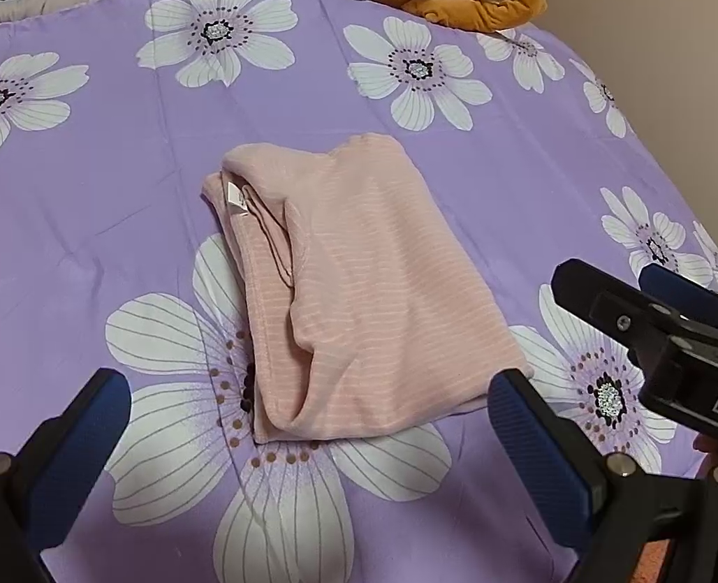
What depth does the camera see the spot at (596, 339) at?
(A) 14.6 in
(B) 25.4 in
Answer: (A) 14.6 in
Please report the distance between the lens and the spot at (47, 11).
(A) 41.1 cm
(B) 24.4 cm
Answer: (A) 41.1 cm
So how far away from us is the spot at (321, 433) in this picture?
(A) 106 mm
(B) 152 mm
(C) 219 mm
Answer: (C) 219 mm
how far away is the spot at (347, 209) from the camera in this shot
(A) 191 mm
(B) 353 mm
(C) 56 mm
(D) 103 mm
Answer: (B) 353 mm
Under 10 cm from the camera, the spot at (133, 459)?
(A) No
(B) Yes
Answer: (A) No
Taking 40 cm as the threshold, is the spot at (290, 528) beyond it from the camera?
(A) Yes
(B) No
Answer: (B) No
